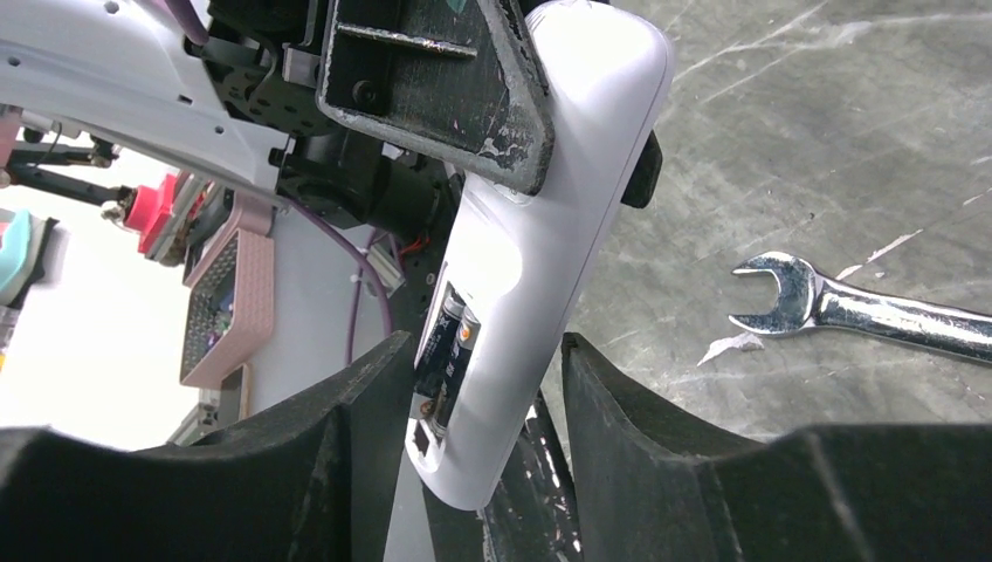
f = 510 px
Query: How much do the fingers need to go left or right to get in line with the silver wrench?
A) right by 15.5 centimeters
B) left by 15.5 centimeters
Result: A
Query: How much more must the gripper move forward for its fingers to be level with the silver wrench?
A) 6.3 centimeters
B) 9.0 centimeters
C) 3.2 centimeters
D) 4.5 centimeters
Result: A
